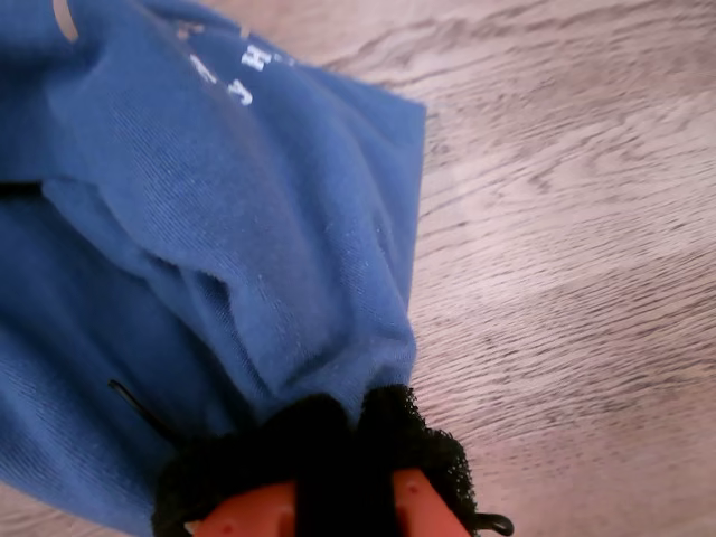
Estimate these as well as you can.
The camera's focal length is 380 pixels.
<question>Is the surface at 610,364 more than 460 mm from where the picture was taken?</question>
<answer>No.</answer>
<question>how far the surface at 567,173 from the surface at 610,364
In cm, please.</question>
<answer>Around 10.8 cm.</answer>
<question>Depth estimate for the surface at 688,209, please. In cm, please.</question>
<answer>Close to 20.5 cm.</answer>
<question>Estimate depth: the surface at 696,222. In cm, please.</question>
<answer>Its depth is about 20.6 cm.</answer>
